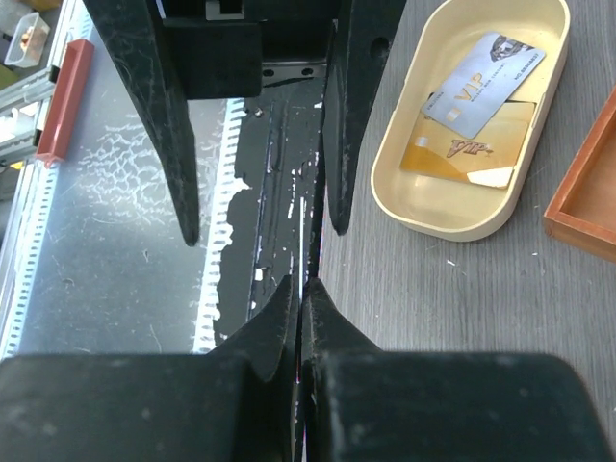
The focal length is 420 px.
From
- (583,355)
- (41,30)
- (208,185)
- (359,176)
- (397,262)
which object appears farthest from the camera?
(41,30)

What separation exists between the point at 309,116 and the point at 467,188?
178 mm

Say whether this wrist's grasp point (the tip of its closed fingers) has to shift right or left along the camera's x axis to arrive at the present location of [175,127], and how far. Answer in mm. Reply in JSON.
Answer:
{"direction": "left", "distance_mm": 47}

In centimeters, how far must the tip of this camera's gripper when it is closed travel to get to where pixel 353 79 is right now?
8.0

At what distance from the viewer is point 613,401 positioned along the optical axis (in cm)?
24.9

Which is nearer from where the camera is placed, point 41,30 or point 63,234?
point 63,234

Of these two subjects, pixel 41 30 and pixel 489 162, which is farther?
pixel 41 30

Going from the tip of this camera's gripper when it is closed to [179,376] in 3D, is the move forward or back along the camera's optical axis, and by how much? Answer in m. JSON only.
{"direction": "back", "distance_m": 0.117}

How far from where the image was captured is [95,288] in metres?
0.523

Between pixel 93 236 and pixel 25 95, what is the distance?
36.8cm

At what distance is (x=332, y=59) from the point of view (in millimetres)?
167

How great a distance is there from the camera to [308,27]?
0.173 m

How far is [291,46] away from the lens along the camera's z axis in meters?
0.186

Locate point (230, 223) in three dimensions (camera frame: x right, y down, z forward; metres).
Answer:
(-0.080, -0.007, 0.434)

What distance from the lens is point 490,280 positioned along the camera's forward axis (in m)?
0.300

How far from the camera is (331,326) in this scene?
0.315ft

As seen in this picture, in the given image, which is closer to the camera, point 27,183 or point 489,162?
point 489,162

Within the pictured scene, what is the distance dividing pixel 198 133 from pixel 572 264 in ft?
1.318

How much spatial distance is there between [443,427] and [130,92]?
0.156 m

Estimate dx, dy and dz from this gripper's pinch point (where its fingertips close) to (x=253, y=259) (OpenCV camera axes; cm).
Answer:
(-5.0, 0.8, 25.9)

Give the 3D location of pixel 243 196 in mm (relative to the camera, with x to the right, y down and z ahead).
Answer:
(-67, -35, 435)

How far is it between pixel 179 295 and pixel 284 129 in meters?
0.209

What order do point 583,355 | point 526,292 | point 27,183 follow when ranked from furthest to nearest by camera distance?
point 27,183 → point 526,292 → point 583,355

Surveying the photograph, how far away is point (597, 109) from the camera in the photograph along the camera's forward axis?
0.292 m

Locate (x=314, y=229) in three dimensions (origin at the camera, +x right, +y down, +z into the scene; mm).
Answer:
(6, -1, 387)

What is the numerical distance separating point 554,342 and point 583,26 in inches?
9.20

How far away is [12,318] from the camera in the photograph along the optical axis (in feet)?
1.986
